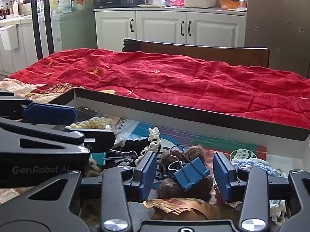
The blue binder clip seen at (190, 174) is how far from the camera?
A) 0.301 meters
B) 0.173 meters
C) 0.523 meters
B
